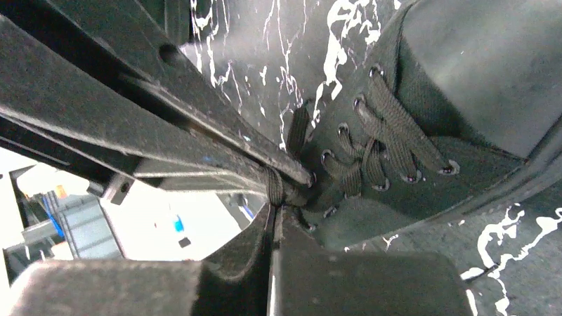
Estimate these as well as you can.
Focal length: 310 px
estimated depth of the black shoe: 106 millimetres
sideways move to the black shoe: 64 millimetres right
